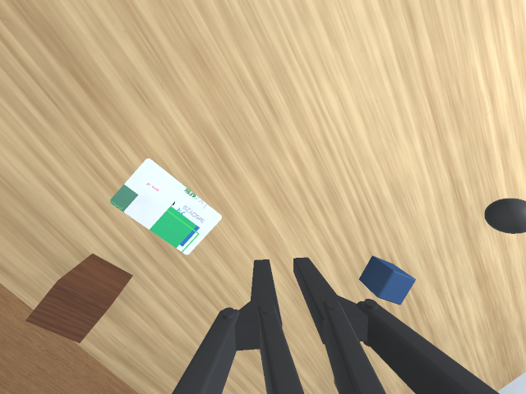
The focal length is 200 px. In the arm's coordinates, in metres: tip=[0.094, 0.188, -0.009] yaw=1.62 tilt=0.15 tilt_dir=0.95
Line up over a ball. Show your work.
Ball: pixel (507, 215)
Where the gripper would land: (259, 220)
Offset right in the image: about 0.284 m
Offset up in the image: about -0.008 m, ignoring height (the point only appears above the landing spot because of the viewpoint)
Image right, in the arm's axes = (cos(yaw), sin(yaw)) = (cos(1.62), sin(1.62)) = (-0.049, 0.999)
Image up, in the arm's axes = (-sin(yaw), cos(yaw)) = (-0.999, -0.049)
Move = offset right * image right + offset up * image up = 0.284 * (-0.049, 0.999) + (-0.008) * (-0.999, -0.049) = (-0.006, 0.284) m
Target = tip + move = (0.094, 0.188) + (-0.006, 0.284) = (0.088, 0.472) m
Distance to move = sqrt((-0.006)^2 + 0.284^2) = 0.284 m
Lined up already (within 0.02 m)? 0.284 >= 0.02, so no
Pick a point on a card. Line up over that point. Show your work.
Card: pixel (166, 207)
Where the gripper would land: (259, 220)
Offset right in the image: about -0.088 m
Offset up in the image: about 0.021 m
Image right, in the arm's axes = (cos(yaw), sin(yaw)) = (cos(1.62), sin(1.62)) = (-0.049, 0.999)
Image up, in the arm's axes = (-sin(yaw), cos(yaw)) = (-0.999, -0.049)
Move = offset right * image right + offset up * image up = -0.088 * (-0.049, 0.999) + 0.021 * (-0.999, -0.049) = (-0.017, -0.089) m
Target = tip + move = (0.094, 0.188) + (-0.017, -0.089) = (0.077, 0.099) m
Distance to move = sqrt((-0.017)^2 + (-0.089)^2) = 0.091 m
Lined up already (within 0.02 m)? 0.091 >= 0.02, so no
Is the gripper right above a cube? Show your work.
Cube: pixel (386, 280)
Where the gripper would land: (259, 220)
Offset right in the image: about 0.132 m
Offset up in the image: about -0.068 m
Image right, in the arm's axes = (cos(yaw), sin(yaw)) = (cos(1.62), sin(1.62)) = (-0.049, 0.999)
Image up, in the arm's axes = (-sin(yaw), cos(yaw)) = (-0.999, -0.049)
Move = offset right * image right + offset up * image up = 0.132 * (-0.049, 0.999) + (-0.068) * (-0.999, -0.049) = (0.061, 0.135) m
Target = tip + move = (0.094, 0.188) + (0.061, 0.135) = (0.155, 0.323) m
Distance to move = sqrt(0.061^2 + 0.135^2) = 0.148 m
Lined up (within 0.02 m)? 0.148 >= 0.02, so no
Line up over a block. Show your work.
Block: pixel (80, 298)
Where the gripper would land: (259, 220)
Offset right in the image: about -0.146 m
Offset up in the image: about -0.036 m
Image right, in the arm's axes = (cos(yaw), sin(yaw)) = (cos(1.62), sin(1.62)) = (-0.049, 0.999)
Image up, in the arm's axes = (-sin(yaw), cos(yaw)) = (-0.999, -0.049)
Move = offset right * image right + offset up * image up = -0.146 * (-0.049, 0.999) + (-0.036) * (-0.999, -0.049) = (0.043, -0.144) m
Target = tip + move = (0.094, 0.188) + (0.043, -0.144) = (0.137, 0.044) m
Distance to move = sqrt(0.043^2 + (-0.144)^2) = 0.150 m
Lined up already (within 0.02 m)? 0.150 >= 0.02, so no
